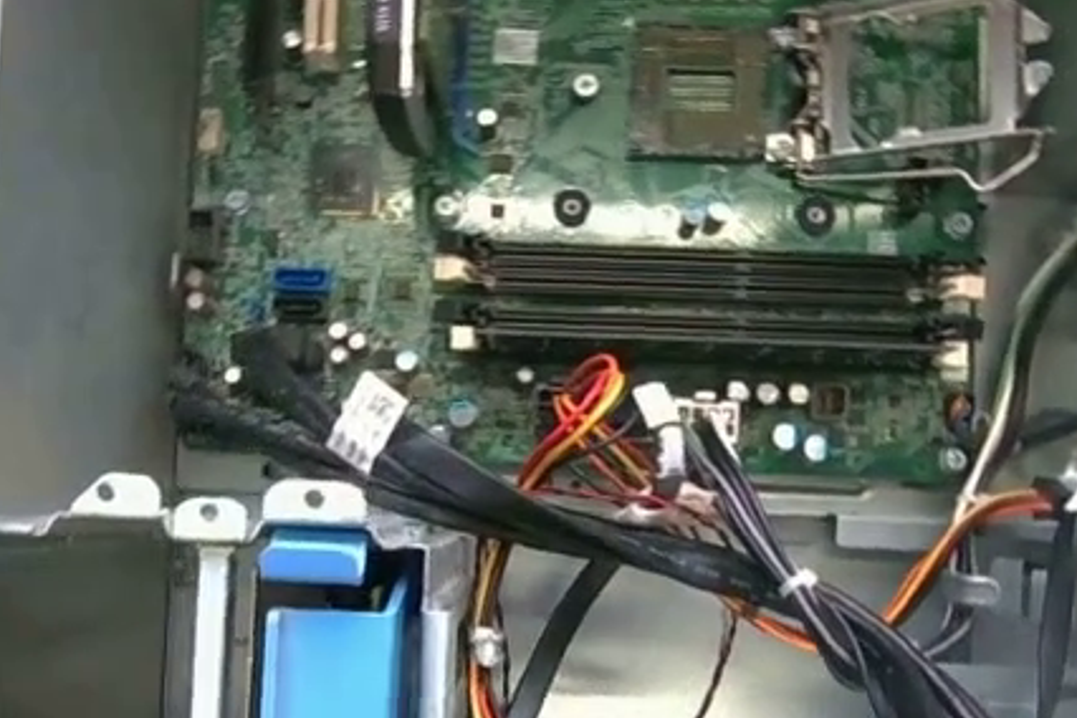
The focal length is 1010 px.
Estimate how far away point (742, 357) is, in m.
0.297
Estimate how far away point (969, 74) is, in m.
0.305
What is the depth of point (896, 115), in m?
0.306
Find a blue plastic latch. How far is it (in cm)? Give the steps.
Location: (332, 663)
Opposite edges: (264, 673), (401, 677)
Size in pixels = √((401 - 264)² + (677 - 673)²) = 137 px
Physical size ≈ 2.3 cm
Distance = focal length · physical size / size in pixels = 1010 · 2.3 / 137 = 17.0 cm
